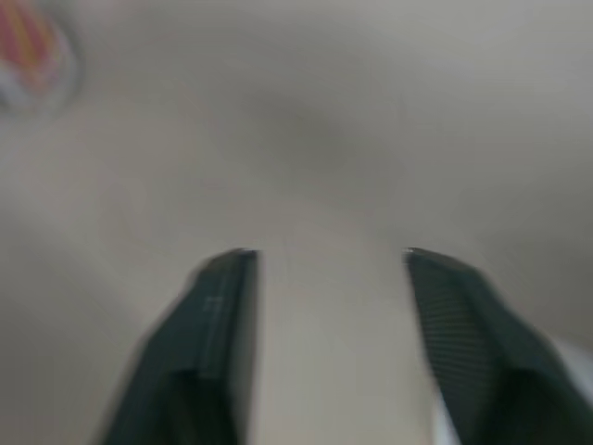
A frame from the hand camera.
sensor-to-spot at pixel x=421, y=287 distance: 9.1cm
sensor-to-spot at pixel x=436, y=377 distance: 8.1cm
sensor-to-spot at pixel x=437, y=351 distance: 8.1cm
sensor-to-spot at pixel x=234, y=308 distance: 6.5cm
